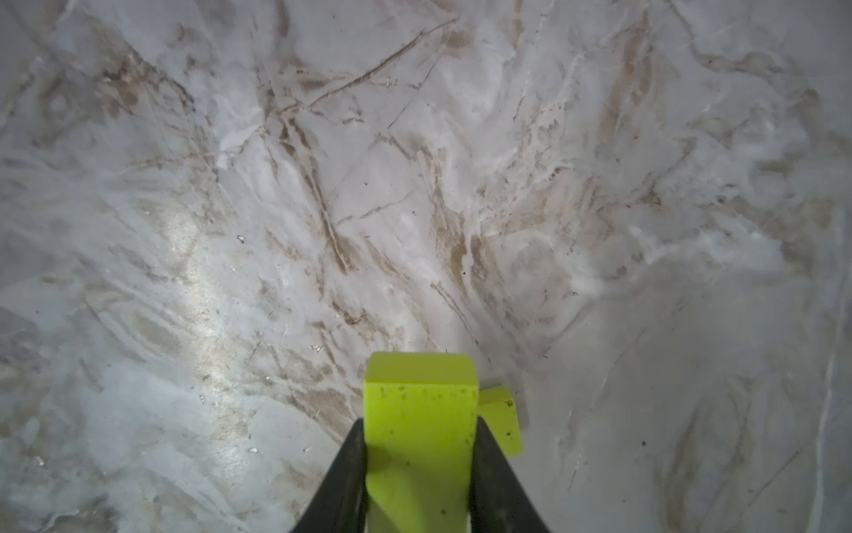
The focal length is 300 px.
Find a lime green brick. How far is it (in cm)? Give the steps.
Position in the image: (421, 389)
Edge pixels: (365, 442), (473, 442)
Span in pixels = 473 − 365 = 108 px
Real span ≈ 2.8 cm
Distance from the camera = focal length × real span / span in pixels = 300 × 2.8 / 108 = 7.8 cm
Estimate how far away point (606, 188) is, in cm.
17.1
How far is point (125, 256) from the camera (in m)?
0.147
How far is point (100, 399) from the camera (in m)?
0.148
